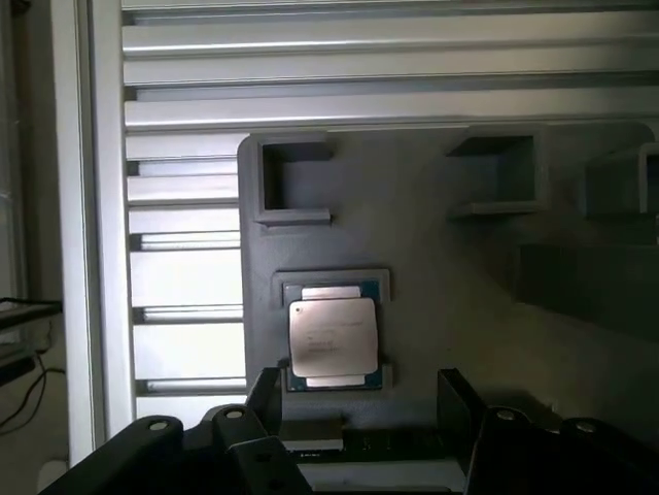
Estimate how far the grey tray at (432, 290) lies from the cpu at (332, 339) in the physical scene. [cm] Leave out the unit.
5.8
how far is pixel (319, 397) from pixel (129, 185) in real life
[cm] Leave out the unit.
14.9
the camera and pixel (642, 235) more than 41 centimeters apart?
No.
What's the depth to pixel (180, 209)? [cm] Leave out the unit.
21.6
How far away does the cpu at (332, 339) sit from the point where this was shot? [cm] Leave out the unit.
19.3
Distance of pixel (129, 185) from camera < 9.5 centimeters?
No.
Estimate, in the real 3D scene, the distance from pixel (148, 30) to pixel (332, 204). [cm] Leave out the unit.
13.5
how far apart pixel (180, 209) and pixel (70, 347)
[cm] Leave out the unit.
9.4
